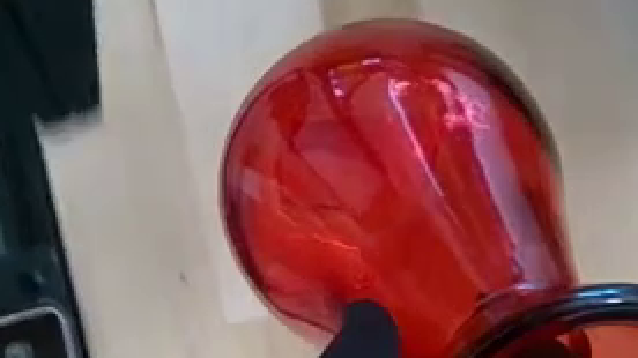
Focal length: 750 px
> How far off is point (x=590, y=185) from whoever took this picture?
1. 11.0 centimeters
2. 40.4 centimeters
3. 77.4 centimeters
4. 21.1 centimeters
4
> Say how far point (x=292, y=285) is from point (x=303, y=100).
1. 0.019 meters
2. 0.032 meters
2
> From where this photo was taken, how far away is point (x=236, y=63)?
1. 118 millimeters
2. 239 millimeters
2
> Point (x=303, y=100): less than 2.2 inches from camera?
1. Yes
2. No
2
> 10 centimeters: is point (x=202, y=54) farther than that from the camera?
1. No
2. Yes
2
